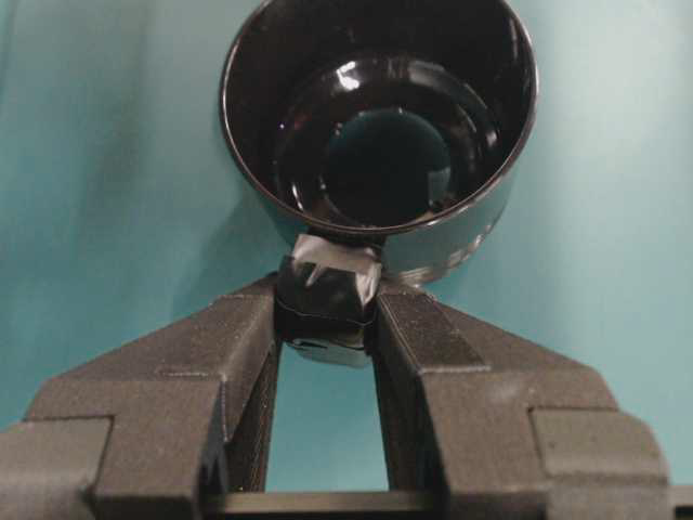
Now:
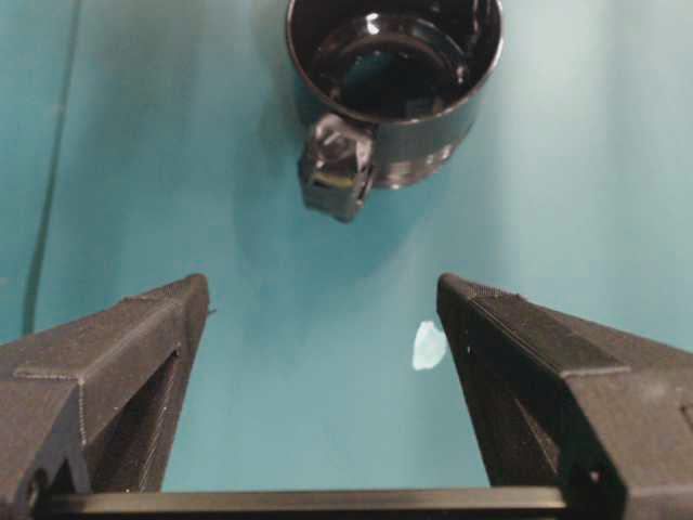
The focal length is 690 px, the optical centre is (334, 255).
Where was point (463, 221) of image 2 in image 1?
hidden
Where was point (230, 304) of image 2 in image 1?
hidden
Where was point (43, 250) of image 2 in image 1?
out of view
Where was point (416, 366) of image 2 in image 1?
out of view
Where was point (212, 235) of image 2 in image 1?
hidden
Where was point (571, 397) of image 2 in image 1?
on the gripper
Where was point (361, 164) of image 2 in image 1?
[358, 298]
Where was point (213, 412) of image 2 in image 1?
out of view
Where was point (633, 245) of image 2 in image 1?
out of view
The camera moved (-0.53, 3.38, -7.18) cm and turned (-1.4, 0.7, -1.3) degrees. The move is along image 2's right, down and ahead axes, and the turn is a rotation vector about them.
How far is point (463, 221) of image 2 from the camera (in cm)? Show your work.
Match in image 1: hidden, so can't triangulate
Estimated depth ≈ 27.4 cm
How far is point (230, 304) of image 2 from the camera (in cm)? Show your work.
Match in image 1: hidden, so can't triangulate
Estimated depth ≈ 26.7 cm
